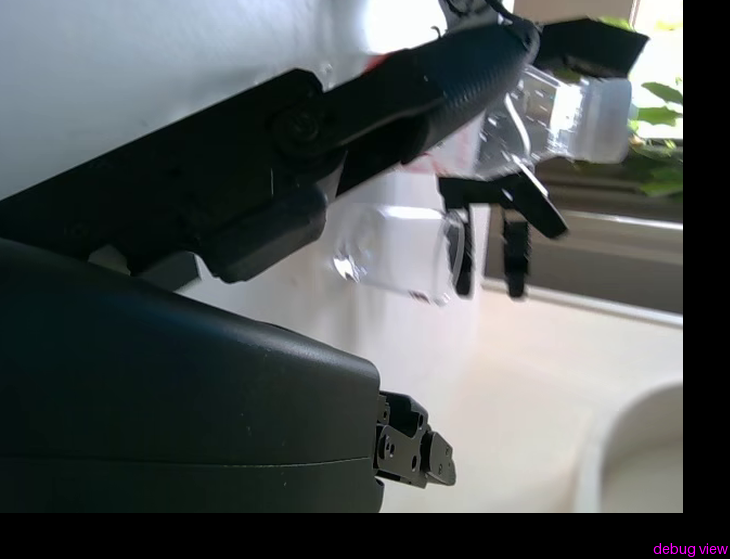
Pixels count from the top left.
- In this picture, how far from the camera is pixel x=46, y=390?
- 47 millimeters
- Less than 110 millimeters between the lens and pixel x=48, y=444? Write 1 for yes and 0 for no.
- 1
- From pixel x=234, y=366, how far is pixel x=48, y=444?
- 24 millimeters
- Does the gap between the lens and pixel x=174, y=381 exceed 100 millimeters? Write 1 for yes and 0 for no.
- 0
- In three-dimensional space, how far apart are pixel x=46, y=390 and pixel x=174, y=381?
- 14 millimeters
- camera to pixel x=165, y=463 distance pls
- 56 millimeters
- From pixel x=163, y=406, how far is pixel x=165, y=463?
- 8 millimeters
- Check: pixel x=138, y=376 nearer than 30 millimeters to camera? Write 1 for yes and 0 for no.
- 0
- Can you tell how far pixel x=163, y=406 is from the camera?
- 56 millimeters
